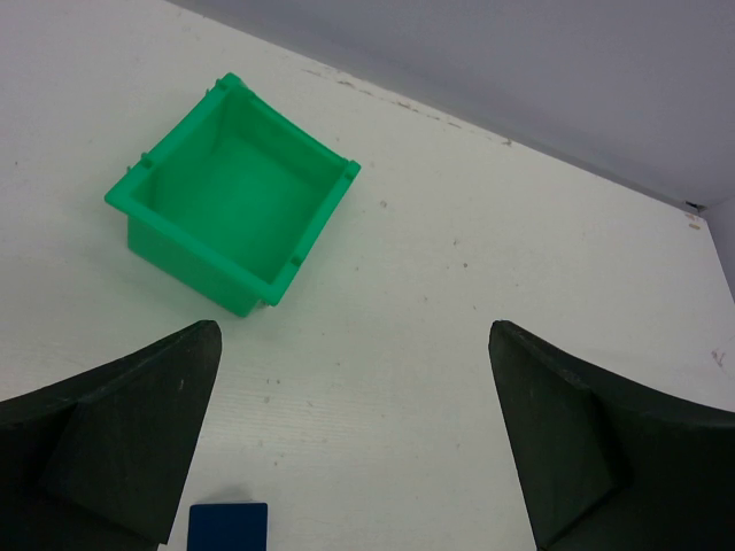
Suppose you trimmed away the left half of the picture. Would most of the blue wedge remain?

no

If this image were projected onto a see-through screen, is the blue wedge on the left or right for viewers behind the screen?

right

To spot the green plastic bin @ (236, 195) near the beginning of an edge-to-edge sweep of the photo, should the sweep begin at the right or left edge?

left

